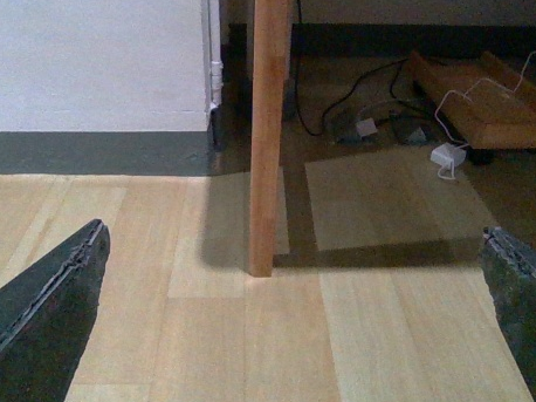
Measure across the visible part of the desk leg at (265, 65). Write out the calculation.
Physical span ≈ 3.9 cm
Edges: (253, 65), (284, 65)
Span in the image = 284 - 253 = 31 px
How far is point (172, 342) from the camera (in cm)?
66.2
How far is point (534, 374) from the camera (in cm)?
8.4
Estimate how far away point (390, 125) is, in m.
1.209
